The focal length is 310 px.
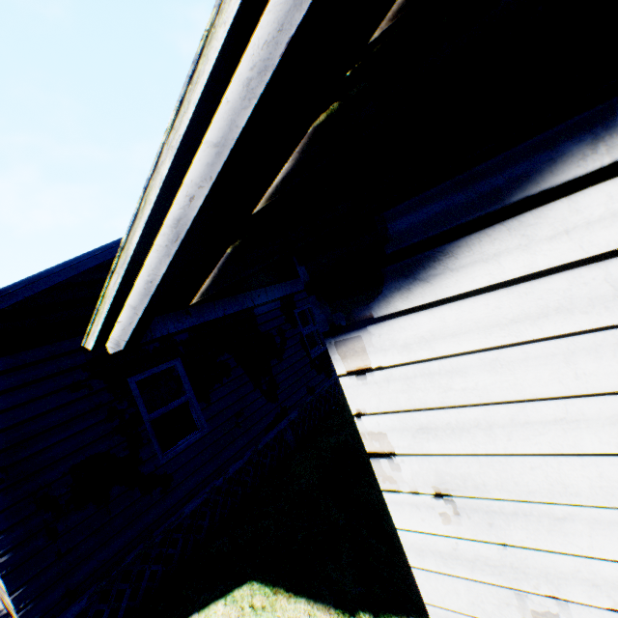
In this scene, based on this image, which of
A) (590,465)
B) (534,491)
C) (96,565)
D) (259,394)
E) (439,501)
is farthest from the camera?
(259,394)

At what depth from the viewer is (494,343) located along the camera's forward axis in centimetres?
125

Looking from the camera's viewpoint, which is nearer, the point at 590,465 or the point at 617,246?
the point at 617,246

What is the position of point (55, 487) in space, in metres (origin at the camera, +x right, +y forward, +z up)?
(-3.50, 4.27, -2.46)

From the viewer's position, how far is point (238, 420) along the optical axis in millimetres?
6840

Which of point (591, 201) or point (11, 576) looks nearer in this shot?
point (591, 201)

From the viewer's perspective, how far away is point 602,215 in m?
1.00

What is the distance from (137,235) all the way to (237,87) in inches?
29.0

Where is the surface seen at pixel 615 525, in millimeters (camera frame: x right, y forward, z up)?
(1164, 1173, -823)

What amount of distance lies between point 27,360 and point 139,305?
423 cm

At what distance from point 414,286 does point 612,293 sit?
2.10 feet

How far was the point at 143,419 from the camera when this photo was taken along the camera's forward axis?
17.6 feet

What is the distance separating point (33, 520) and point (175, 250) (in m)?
5.01

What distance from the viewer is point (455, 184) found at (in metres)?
1.19

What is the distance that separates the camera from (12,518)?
3885 millimetres

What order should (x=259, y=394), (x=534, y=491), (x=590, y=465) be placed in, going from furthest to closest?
1. (x=259, y=394)
2. (x=534, y=491)
3. (x=590, y=465)

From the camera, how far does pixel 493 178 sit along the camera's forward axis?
1123 mm

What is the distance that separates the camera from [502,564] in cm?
145

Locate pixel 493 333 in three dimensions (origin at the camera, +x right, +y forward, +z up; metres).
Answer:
(0.74, 1.24, -0.10)

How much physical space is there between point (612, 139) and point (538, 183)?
203mm

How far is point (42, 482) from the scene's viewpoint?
4180 millimetres

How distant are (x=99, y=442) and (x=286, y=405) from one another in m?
4.24

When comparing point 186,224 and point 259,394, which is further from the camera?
point 259,394
